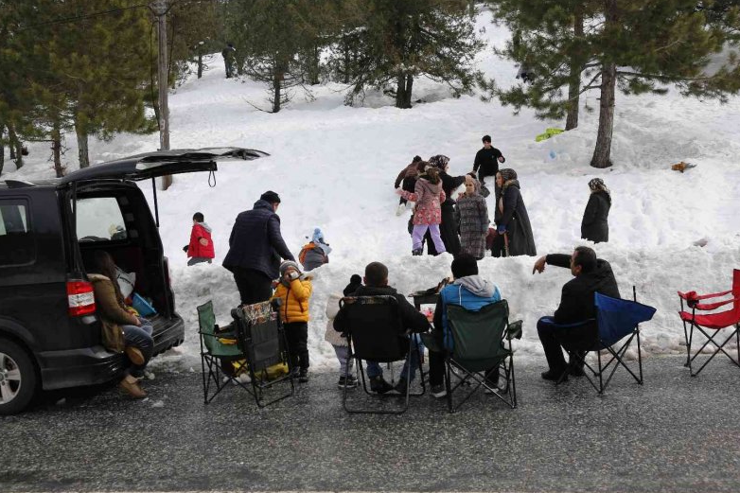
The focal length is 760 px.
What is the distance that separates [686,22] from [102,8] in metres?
18.4

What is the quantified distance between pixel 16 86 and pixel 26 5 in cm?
316

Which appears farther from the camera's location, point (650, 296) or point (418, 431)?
point (650, 296)

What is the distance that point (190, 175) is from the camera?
2367 centimetres

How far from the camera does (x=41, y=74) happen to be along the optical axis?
26.5 m

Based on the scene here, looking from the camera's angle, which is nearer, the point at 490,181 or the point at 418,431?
the point at 418,431

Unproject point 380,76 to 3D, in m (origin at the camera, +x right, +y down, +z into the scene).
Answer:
(0.44, -6.88, 30.77)

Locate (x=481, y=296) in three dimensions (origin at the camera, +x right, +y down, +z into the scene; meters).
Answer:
(0.96, 0.43, 6.61)

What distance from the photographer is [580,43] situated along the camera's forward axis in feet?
60.2

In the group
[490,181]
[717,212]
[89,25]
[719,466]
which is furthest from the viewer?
[89,25]

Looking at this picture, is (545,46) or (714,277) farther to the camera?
(545,46)

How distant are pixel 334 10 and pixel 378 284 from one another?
91.8 ft

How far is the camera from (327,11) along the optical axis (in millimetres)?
32676

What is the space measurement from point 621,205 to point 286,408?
12.6 m

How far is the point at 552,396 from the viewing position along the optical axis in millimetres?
6644

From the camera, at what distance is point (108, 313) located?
21.8 ft

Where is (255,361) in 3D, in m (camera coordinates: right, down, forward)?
(-1.00, 1.01, 6.67)

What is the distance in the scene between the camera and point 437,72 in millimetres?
29964

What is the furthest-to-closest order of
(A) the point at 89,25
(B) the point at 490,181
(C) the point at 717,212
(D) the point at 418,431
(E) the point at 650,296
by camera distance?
(A) the point at 89,25, (B) the point at 490,181, (C) the point at 717,212, (E) the point at 650,296, (D) the point at 418,431

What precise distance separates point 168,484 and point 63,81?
2467 cm

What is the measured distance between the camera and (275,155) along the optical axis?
24485mm

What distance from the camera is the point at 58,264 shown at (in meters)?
6.35

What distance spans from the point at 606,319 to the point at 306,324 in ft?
9.17
